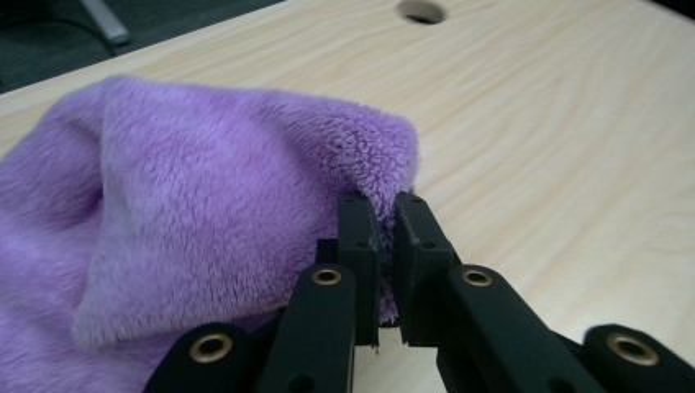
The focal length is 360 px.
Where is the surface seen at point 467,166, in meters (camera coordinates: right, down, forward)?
(0.081, -0.021, 0.240)

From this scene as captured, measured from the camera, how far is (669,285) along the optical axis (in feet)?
0.665

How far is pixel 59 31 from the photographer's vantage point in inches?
55.23

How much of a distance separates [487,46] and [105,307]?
34.3cm

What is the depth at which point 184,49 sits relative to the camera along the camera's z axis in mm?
285

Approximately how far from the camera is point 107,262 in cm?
12.1

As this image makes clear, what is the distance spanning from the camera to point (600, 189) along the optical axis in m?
0.239

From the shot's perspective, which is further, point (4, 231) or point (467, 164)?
point (467, 164)

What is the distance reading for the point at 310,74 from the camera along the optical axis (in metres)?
0.281

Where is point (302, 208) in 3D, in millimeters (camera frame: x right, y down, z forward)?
(-17, 4, 133)

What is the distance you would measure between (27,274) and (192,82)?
0.544 ft

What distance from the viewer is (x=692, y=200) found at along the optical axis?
9.46 inches

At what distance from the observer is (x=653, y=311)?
192 millimetres

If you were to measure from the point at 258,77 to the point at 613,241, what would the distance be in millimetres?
267

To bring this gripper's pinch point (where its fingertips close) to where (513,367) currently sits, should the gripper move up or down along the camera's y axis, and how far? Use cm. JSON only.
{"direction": "down", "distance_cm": 1.6}

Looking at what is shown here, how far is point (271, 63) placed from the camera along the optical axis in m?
0.285

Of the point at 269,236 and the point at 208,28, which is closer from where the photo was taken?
the point at 269,236

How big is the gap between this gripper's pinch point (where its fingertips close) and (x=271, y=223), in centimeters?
4.0

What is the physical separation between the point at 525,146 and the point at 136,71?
0.961 ft

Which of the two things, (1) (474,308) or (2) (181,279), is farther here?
(2) (181,279)

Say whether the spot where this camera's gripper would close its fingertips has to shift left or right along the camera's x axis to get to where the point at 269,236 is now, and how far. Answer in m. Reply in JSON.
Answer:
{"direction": "left", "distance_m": 0.037}

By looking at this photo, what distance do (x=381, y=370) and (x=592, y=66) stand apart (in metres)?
0.328

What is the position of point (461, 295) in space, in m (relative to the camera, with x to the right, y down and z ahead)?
(0.021, 0.018, 0.066)

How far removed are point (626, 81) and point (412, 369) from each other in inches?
12.61

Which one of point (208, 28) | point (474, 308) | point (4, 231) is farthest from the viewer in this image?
point (208, 28)

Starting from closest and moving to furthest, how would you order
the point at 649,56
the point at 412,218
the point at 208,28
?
1. the point at 412,218
2. the point at 208,28
3. the point at 649,56

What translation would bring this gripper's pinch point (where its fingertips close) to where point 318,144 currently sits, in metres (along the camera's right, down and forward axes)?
(-0.020, -0.027, 0.019)
